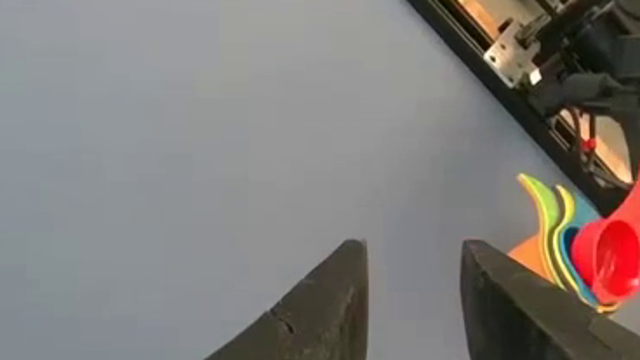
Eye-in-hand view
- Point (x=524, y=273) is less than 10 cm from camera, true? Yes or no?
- yes
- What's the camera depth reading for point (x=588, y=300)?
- 39.0 cm
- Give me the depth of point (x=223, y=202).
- 33.8 cm
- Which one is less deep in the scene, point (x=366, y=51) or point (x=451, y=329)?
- point (x=451, y=329)
